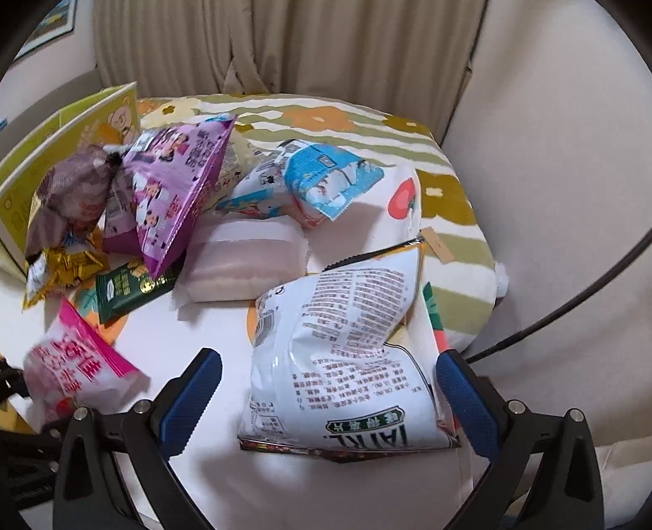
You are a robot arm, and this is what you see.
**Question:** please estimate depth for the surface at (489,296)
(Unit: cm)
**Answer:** 44.8 centimetres

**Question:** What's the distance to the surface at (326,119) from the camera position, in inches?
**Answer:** 34.0 inches

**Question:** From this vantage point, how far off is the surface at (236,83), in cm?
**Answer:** 101.5 centimetres

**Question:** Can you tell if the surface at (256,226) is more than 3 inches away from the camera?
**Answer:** yes

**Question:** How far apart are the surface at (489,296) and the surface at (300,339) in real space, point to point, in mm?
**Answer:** 495 millimetres

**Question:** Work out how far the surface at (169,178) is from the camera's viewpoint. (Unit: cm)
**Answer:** 13.8 centimetres

